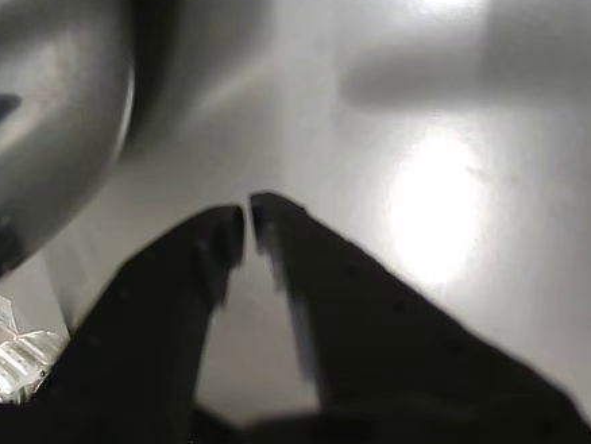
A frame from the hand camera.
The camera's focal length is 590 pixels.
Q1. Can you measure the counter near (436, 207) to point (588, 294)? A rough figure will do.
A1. 5 centimetres

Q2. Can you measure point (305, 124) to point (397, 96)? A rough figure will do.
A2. 3 centimetres

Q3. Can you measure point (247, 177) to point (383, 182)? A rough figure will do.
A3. 4 centimetres

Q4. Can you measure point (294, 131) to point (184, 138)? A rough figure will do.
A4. 4 centimetres

